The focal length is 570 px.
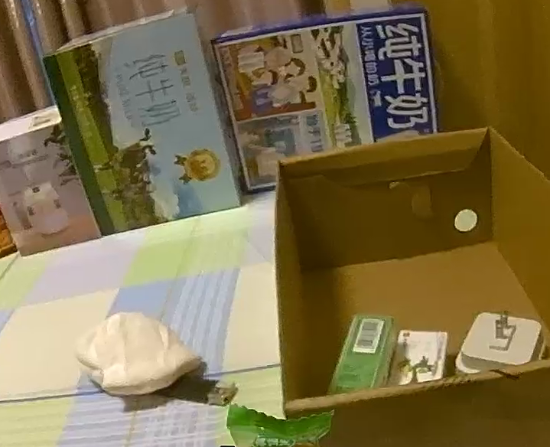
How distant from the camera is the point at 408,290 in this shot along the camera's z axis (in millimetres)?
542

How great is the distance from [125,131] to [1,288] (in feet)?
0.898

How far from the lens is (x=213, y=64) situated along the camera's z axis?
72.8 centimetres

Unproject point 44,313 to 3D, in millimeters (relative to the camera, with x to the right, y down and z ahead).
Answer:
(-277, 101, 644)

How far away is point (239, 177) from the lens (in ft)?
2.601

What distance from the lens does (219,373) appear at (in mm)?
491

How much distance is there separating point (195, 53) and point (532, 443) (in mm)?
586

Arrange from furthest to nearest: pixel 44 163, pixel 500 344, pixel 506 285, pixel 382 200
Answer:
pixel 44 163 > pixel 382 200 > pixel 506 285 > pixel 500 344

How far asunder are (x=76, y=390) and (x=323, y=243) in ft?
0.939

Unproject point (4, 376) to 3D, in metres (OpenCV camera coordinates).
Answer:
(-0.291, 0.153, 0.547)

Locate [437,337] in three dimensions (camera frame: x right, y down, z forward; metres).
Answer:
(0.128, 0.087, 0.429)

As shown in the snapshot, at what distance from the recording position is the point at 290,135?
779 millimetres

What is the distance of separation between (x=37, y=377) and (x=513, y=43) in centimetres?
80.0

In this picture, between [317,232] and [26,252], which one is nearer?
[317,232]

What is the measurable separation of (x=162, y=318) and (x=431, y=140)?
326 mm

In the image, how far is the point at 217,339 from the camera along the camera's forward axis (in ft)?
1.756

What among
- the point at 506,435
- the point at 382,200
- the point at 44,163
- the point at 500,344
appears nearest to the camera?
the point at 506,435

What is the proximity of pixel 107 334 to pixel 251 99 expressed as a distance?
1.296 ft

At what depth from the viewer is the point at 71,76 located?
68.8cm

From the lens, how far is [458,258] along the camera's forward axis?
57.2cm

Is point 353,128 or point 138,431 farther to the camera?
point 353,128

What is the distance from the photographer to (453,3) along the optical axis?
783mm

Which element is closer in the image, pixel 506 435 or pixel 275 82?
pixel 506 435
